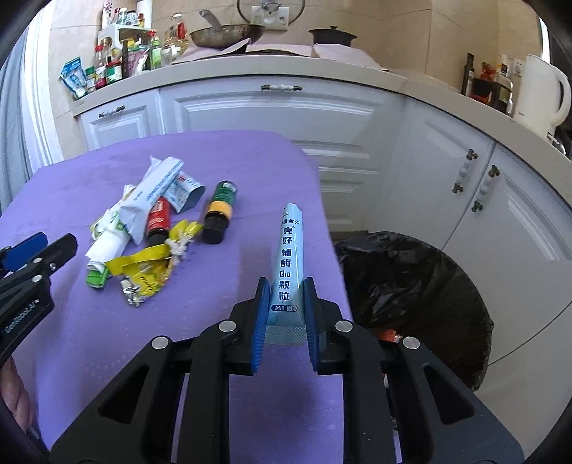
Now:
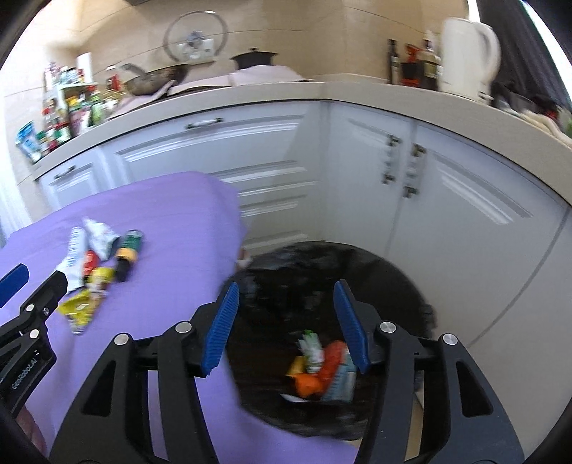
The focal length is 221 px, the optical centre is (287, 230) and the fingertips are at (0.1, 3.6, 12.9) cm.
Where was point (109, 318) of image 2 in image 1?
[182, 290]
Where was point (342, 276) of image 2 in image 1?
[418, 273]
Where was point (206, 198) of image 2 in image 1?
[304, 165]
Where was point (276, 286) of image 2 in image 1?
[359, 270]
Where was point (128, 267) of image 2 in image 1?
[225, 226]
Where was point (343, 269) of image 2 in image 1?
[419, 266]
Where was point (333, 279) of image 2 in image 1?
[409, 274]
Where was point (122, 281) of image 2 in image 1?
[212, 243]
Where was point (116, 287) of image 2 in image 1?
[203, 250]
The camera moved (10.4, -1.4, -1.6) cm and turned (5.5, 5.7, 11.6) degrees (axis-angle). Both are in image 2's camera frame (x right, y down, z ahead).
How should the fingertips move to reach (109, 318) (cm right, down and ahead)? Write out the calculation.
In image 1: (182, 290)
Lens distortion: too large to triangulate
Depth ≈ 14.9 cm
Right of the camera ≈ -17.2 cm
Down from the camera ≈ 8.5 cm
Offset = (right, down, depth) - fingertips = (-17.2, 8.5, 14.9) - (0.1, 3.6, 12.9) = (-17.3, 4.9, 2.0) cm
Would the fingertips close on that exact spot? no
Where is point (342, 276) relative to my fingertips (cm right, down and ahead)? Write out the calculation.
In image 1: (418, 273)
Lens distortion: too large to triangulate
Depth ≈ 34.4 cm
Right of the camera ≈ 9.0 cm
Down from the camera ≈ 7.5 cm
Offset = (right, down, depth) - fingertips = (9.0, 7.5, 34.4) - (0.1, 3.6, 12.9) = (8.9, 3.9, 21.5) cm
Would the fingertips close on that exact spot? no
